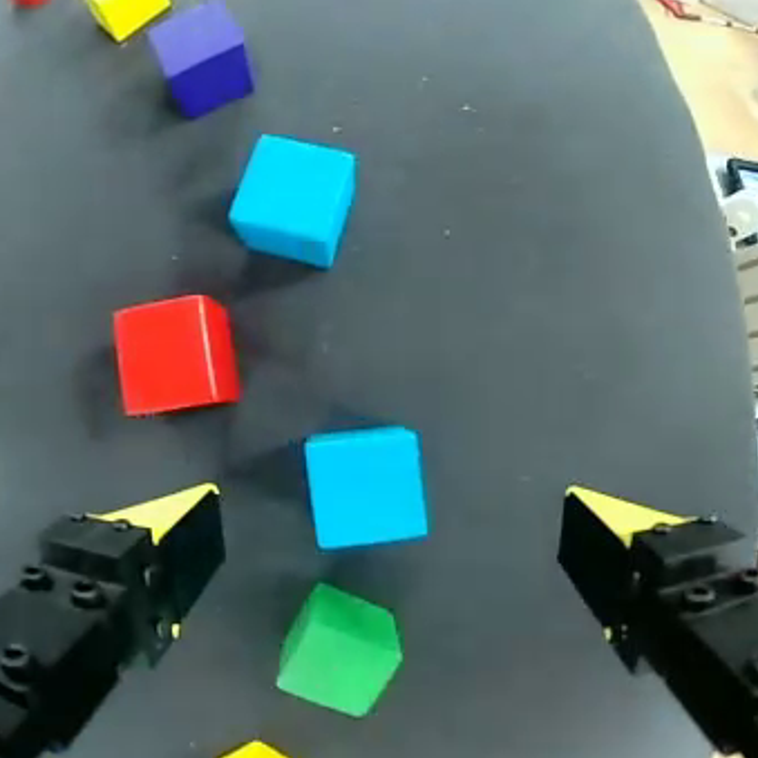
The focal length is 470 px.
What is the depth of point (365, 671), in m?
0.113
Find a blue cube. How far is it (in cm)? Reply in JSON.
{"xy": [367, 488], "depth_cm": 12.2}
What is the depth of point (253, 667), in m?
0.135
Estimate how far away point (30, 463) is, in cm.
13.7
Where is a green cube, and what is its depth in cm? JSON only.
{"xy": [338, 649], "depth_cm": 11.3}
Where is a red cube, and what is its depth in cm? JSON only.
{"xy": [175, 354], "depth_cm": 12.1}
